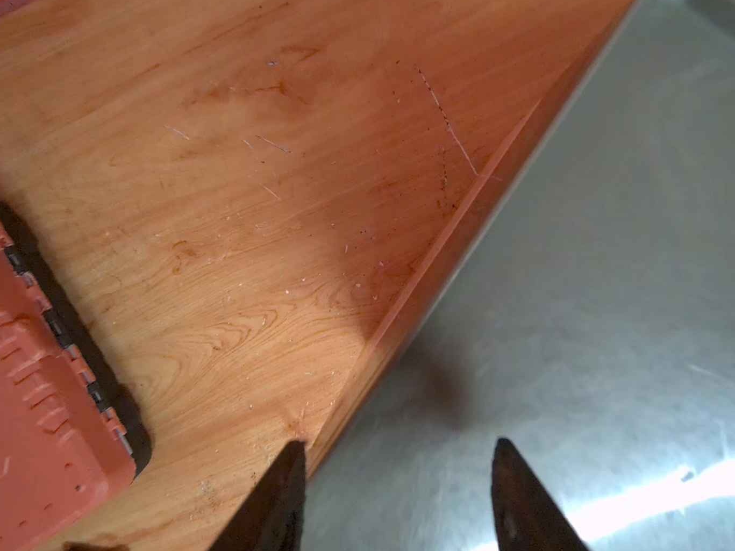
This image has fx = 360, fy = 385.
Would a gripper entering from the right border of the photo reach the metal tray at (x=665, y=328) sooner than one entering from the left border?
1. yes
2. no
1.
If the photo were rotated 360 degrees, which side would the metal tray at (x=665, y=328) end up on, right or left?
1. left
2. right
2.
